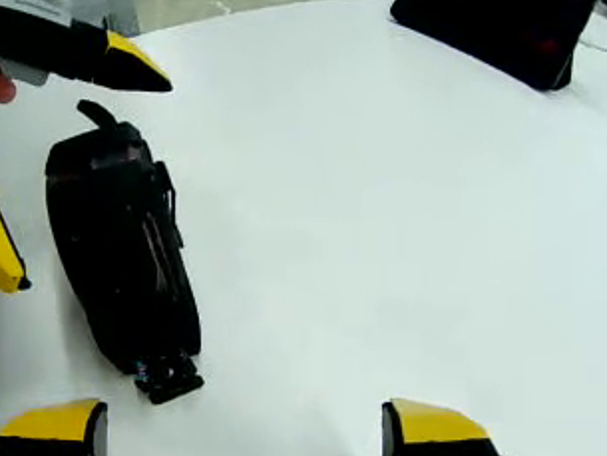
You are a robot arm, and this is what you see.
distance camera point x=317, y=136
~29.1 cm.
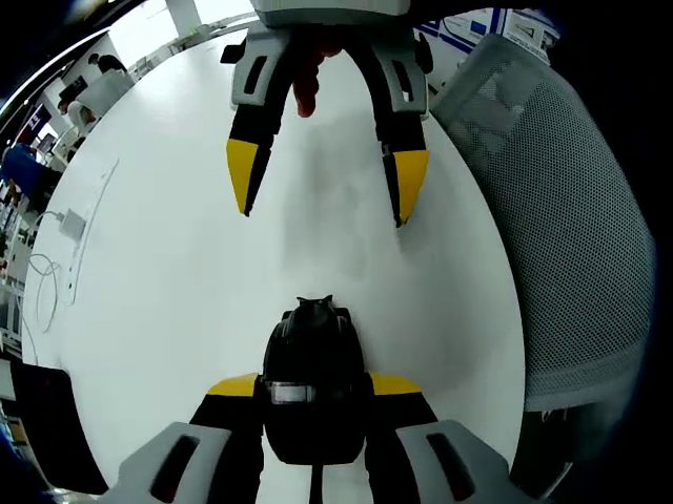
distance camera point x=351, y=239
~18.6 cm.
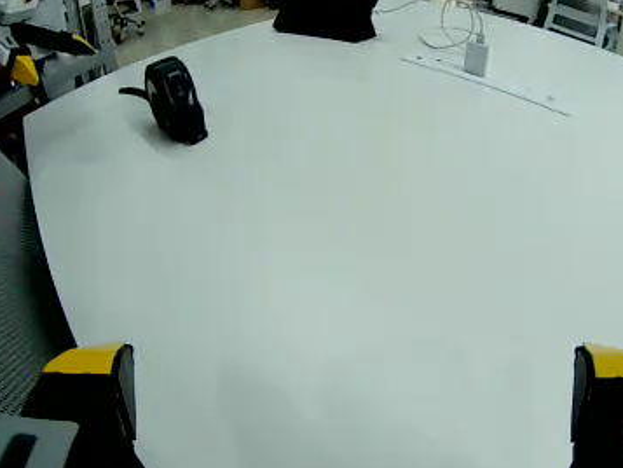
distance camera point x=517, y=309
~22.0 cm.
